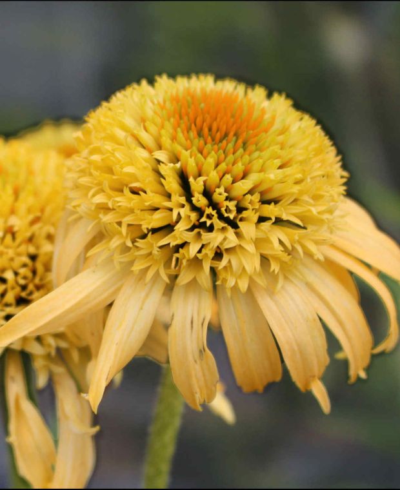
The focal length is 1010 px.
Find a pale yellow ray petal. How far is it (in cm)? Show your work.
Location: (125, 329)
Edges: (91, 407), (155, 274)
Size in the image = √((155 − 91)² + (407 − 274)²) = 148 px
Actual size ≈ 2.6 cm
Depth = focal length × actual size ÷ size in the image = 1010 × 2.6 ÷ 148 = 17.7 cm
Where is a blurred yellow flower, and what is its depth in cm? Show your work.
Location: (53, 136)
Edges: (18, 136), (73, 136)
Size in the image = 73 − 18 = 55 px
Actual size ≈ 1.4 cm
Depth = focal length × actual size ÷ size in the image = 1010 × 1.4 ÷ 55 = 25.7 cm
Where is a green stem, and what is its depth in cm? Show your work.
Location: (163, 432)
Edges: (155, 487), (168, 364)
Size in the image = √((168 − 155)² + (487 − 364)²) = 124 px
Actual size ≈ 2.6 cm
Depth = focal length × actual size ÷ size in the image = 1010 × 2.6 ÷ 124 = 21.2 cm
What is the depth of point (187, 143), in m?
0.190
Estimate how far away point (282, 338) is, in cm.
18.1
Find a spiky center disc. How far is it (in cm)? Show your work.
Location: (206, 178)
Edges: (75, 160), (340, 197)
Size in the image = √((340 − 75)² + (197 − 160)²) = 268 px
Actual size ≈ 5.0 cm
Depth = focal length × actual size ÷ size in the image = 1010 × 5.0 ÷ 268 = 18.8 cm
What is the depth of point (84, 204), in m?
0.191
